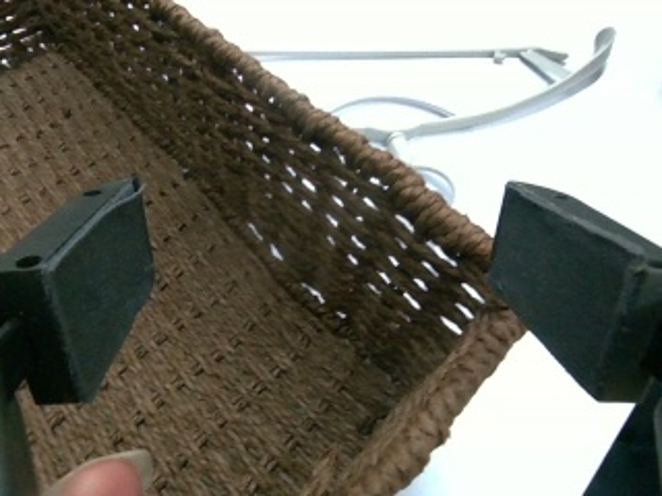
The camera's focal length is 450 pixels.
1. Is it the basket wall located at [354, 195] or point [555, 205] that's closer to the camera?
point [555, 205]
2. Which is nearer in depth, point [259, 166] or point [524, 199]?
point [524, 199]
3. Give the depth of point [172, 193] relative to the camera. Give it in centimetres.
26.9 centimeters
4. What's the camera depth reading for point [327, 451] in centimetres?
20.2 centimeters
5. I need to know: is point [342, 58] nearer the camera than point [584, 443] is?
no
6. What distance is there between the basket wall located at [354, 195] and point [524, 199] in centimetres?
7.2 centimeters
